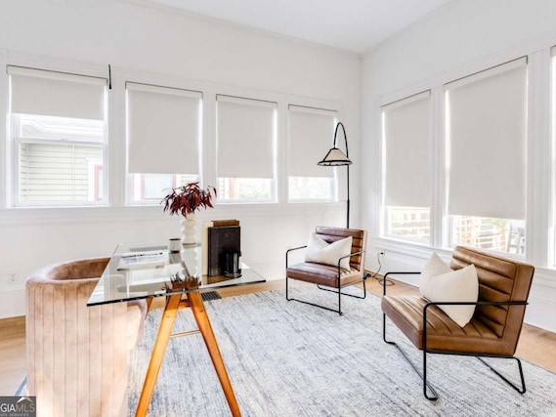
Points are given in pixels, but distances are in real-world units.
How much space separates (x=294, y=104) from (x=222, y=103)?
1.05m

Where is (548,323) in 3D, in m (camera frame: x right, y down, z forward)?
(2.45, 1.04, 2.72)

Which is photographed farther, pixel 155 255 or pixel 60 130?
pixel 60 130

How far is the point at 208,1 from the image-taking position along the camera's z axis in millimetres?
3567

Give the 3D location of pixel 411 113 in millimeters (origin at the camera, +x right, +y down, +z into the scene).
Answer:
(1786, -1261, 4053)

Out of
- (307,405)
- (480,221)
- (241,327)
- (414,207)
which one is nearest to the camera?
(307,405)

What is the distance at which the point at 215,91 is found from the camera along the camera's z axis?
3.98m

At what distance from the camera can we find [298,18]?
3880 mm

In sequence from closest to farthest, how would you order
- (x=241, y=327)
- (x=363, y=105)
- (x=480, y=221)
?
(x=241, y=327) → (x=480, y=221) → (x=363, y=105)

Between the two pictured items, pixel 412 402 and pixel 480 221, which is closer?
pixel 412 402

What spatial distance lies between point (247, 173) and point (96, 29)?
2.29 m

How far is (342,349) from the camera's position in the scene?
7.90 ft

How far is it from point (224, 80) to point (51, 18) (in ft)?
6.04

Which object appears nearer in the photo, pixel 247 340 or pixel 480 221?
pixel 247 340

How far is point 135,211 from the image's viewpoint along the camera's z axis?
3.63 metres

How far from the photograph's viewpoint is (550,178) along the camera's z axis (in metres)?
2.68

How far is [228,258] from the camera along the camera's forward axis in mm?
1850

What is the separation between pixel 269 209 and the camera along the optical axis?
4325mm

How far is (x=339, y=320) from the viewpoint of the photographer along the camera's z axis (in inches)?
115

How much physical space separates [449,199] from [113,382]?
3.64 meters

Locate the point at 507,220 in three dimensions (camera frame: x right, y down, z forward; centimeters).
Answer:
(237, 12, 310)

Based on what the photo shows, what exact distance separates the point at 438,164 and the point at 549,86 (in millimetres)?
1251

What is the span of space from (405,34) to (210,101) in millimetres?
2771
